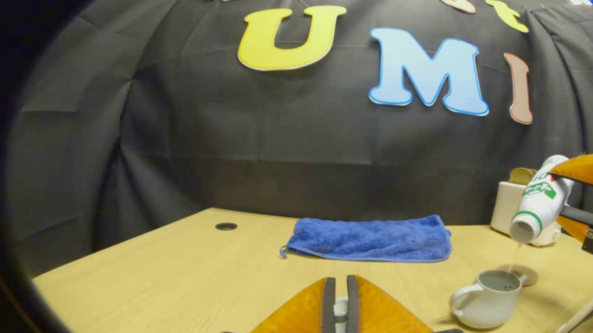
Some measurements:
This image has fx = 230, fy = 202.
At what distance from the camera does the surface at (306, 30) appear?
I'd estimate 58.8 cm.
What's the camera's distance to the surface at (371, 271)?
I'd estimate 32.9 cm.
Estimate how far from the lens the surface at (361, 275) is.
The surface at (361, 275) sits about 31.6 cm away.
